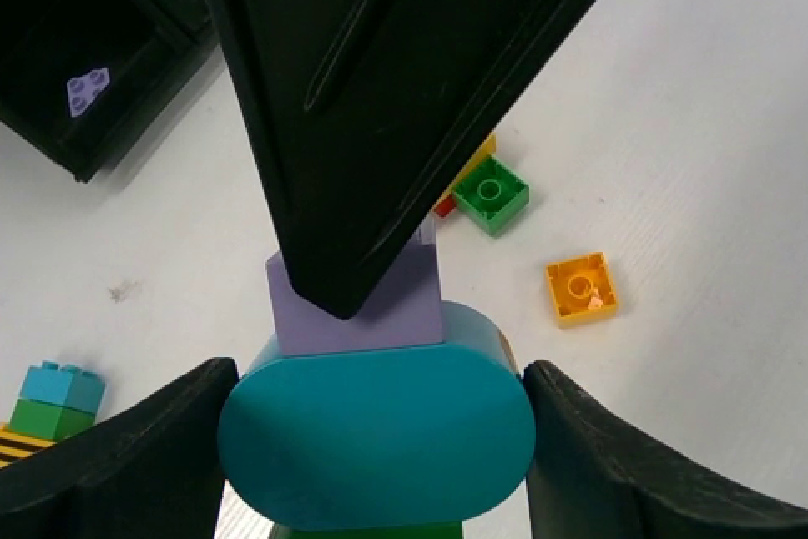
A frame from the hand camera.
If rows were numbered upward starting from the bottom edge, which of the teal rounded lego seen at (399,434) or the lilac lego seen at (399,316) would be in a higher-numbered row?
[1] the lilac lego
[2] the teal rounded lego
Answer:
[1] the lilac lego
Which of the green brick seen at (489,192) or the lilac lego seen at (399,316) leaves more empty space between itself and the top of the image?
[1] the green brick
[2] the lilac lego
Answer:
[2] the lilac lego
